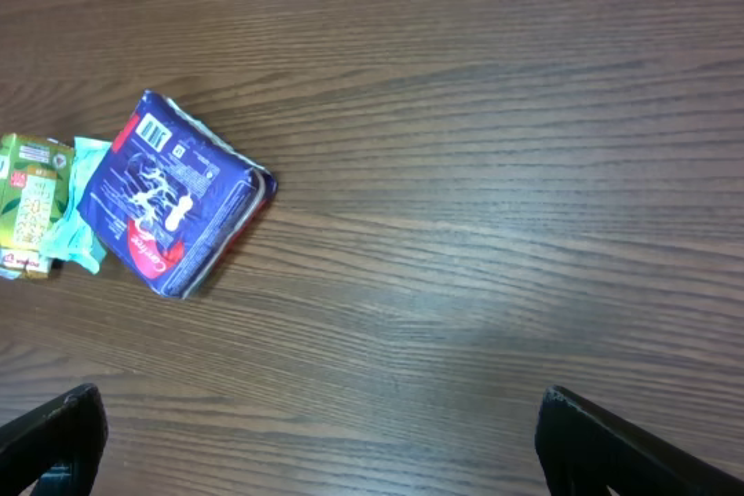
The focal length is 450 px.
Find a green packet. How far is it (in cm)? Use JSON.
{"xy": [24, 193], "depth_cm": 41.9}
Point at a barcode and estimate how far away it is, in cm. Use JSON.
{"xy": [155, 132], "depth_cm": 35.5}
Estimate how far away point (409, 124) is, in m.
0.35
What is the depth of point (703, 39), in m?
0.28
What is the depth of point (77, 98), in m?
0.47
